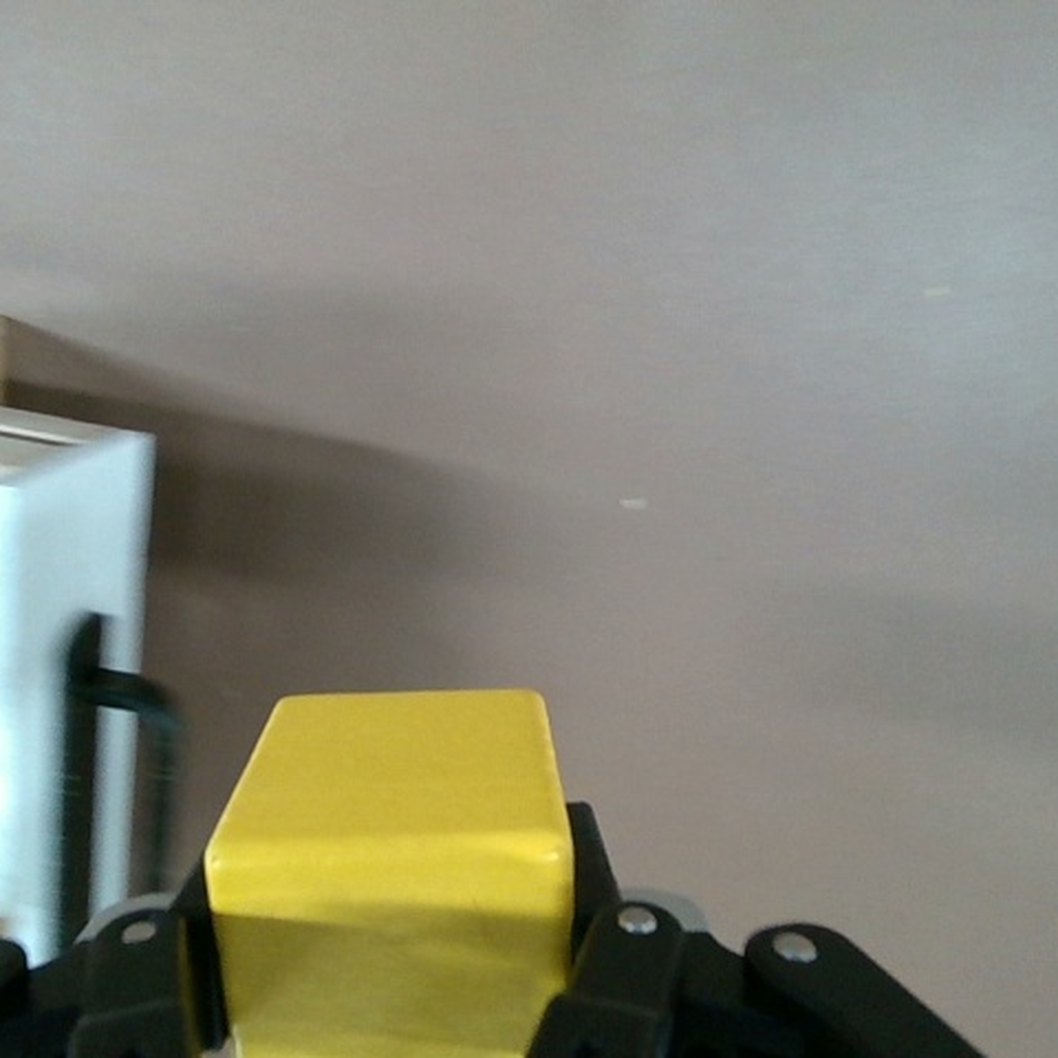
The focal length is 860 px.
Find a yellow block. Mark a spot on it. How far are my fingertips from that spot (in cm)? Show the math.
Where the fingertips would meet: at (410, 843), depth ≈ 16.4 cm
Yellow block: at (389, 854), depth ≈ 12.6 cm
Ahead = object depth − fingertip depth = 12.6 − 16.4 = -3.8 cm
Right of the fingertips ≈ -0.1 cm
Down from the fingertips ≈ -1.2 cm
Total distance = √(ahead² + right² + down²) = √((-3.8)² + (-0.1)² + (-1.2)²) = 4.0 cm
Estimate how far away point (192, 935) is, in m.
0.118
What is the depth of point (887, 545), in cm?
38.4
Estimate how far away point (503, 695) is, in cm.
17.0
